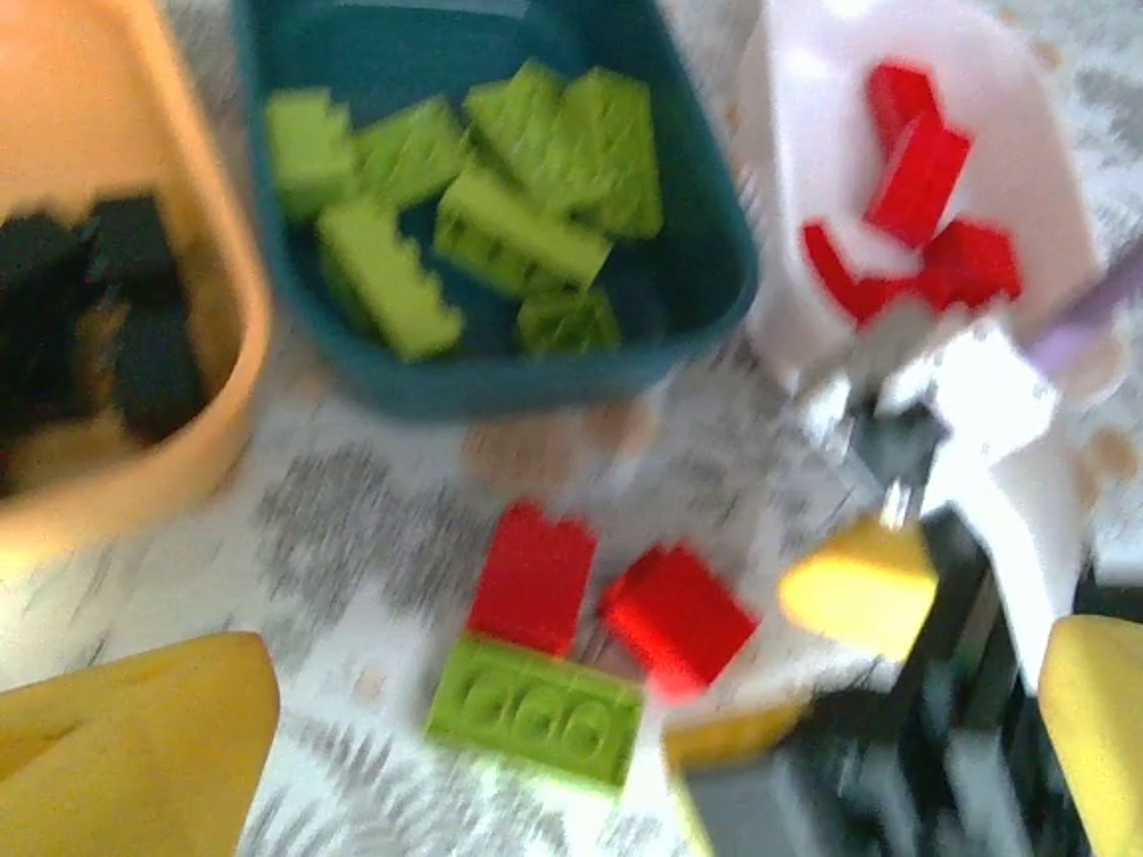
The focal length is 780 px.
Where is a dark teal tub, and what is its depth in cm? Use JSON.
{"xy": [389, 4], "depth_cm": 35.8}
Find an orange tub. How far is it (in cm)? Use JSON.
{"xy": [100, 104], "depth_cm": 28.8}
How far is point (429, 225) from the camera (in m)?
0.315
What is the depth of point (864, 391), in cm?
16.1
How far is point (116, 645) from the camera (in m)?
0.221
